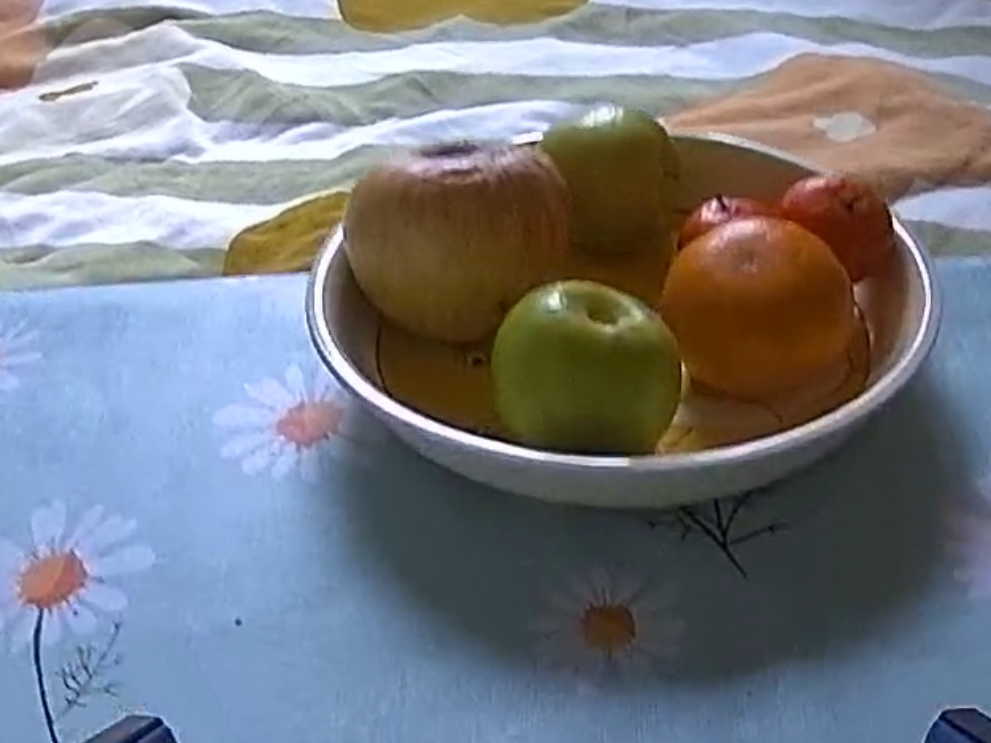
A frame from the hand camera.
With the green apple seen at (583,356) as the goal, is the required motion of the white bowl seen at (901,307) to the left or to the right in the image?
left
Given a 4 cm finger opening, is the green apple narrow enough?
no
